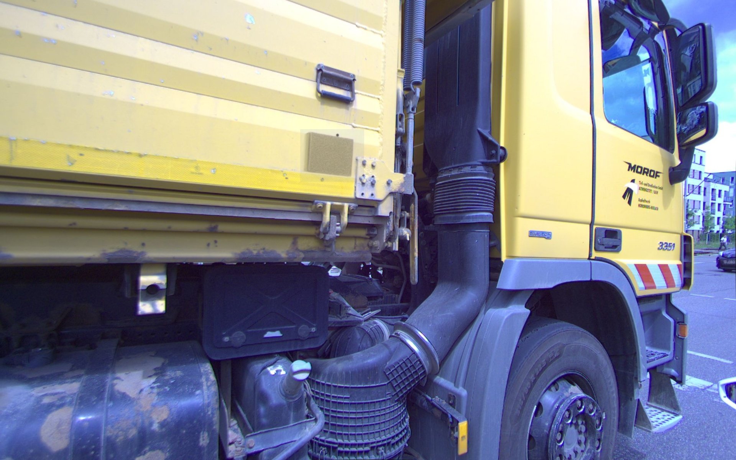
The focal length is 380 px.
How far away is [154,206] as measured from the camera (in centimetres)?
121

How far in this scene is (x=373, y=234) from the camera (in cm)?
274

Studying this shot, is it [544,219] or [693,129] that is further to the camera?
[693,129]

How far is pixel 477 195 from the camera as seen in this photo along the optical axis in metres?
1.57

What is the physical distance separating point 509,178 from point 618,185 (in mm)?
913

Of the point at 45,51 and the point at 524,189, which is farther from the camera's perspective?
the point at 524,189

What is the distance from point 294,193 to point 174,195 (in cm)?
41

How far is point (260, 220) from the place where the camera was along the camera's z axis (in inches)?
47.6

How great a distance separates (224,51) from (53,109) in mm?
492

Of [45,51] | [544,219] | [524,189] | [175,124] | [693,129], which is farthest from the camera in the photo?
[693,129]

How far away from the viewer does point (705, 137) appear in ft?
7.01

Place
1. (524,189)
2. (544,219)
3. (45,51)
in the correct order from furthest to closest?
(544,219) → (524,189) → (45,51)

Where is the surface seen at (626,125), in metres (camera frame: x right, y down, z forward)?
(1.40, -0.56, 2.07)

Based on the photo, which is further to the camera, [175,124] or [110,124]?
[175,124]

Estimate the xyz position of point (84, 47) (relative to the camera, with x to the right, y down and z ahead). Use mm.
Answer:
(-803, -499, 1058)

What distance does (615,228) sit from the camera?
202cm

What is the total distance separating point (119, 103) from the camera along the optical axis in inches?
44.1

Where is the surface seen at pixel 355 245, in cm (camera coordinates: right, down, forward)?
(-13, 9, 301)

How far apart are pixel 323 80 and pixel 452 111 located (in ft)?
2.68

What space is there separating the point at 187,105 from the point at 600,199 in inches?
74.1

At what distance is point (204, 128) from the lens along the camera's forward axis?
128 centimetres

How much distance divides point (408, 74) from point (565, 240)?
99cm

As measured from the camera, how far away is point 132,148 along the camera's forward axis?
3.79ft
